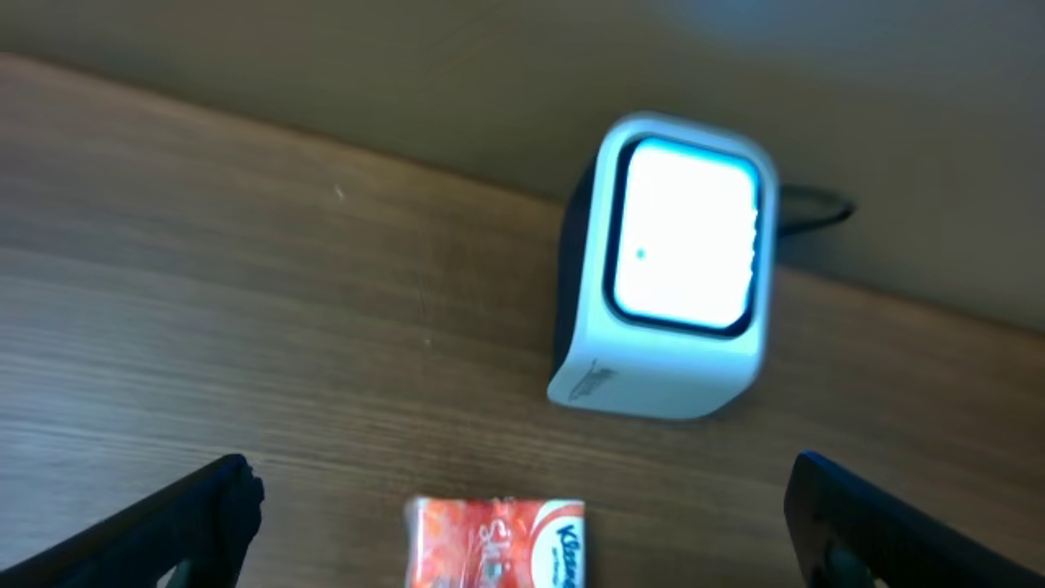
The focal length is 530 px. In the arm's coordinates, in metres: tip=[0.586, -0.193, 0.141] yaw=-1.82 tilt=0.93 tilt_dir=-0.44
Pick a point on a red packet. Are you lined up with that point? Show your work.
Red packet: pixel (487, 544)
Spot straight below the gripper: (432, 522)
Error right in the picture ≈ 0.024 m
Error up in the picture ≈ -0.008 m
Picture right, in the arm's axes = (cos(yaw), sin(yaw)) = (cos(-1.82), sin(-1.82)) = (-0.247, -0.969)
Picture up, in the arm's axes = (-sin(yaw), cos(yaw)) = (0.969, -0.247)
Move = error right × picture right + error up × picture up = 0.024 × (-0.247, -0.969) + (-0.008) × (0.969, -0.247) = (-0.014, -0.021) m
Goal = tip + move = (0.586, -0.193) + (-0.014, -0.021) = (0.572, -0.214) m
Distance to move = √((-0.014)² + (-0.021)²) = 0.025 m
Lined up (within 0.02 m)? 0.025 ≥ 0.02, so no
